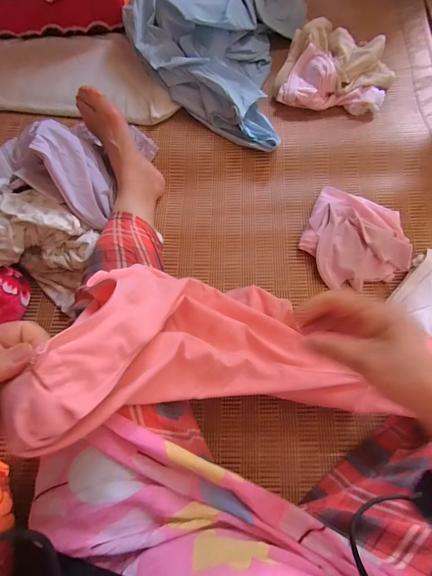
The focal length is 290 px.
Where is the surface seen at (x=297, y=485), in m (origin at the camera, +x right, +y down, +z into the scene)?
(0.112, 0.274, 0.404)

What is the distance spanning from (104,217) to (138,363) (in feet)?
0.907

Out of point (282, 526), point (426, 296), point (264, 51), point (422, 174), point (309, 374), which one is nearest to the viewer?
point (282, 526)

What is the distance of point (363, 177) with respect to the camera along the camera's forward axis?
1.815 ft

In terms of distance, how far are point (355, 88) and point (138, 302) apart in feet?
1.959

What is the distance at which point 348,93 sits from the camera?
0.574 metres

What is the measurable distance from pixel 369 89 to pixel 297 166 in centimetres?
21.7

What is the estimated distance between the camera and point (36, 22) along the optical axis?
23.72 inches

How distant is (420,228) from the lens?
51.7cm

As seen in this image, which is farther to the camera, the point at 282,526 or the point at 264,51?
the point at 264,51

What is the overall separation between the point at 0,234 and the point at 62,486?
345mm

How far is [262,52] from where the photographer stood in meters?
0.630

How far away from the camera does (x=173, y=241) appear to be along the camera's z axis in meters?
0.535

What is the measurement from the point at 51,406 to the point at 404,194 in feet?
2.033

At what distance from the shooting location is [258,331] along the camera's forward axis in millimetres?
421

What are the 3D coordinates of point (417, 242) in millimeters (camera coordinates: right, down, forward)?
(356, -81, 515)

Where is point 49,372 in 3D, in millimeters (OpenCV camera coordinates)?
(-116, 59, 202)

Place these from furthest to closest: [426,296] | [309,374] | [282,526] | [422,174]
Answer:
[422,174]
[426,296]
[309,374]
[282,526]

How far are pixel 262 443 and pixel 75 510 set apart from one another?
0.822ft

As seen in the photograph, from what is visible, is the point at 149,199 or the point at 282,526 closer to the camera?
the point at 282,526

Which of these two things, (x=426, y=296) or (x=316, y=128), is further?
(x=316, y=128)

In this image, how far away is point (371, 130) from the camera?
1.875ft

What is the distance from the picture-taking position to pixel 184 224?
0.544 m
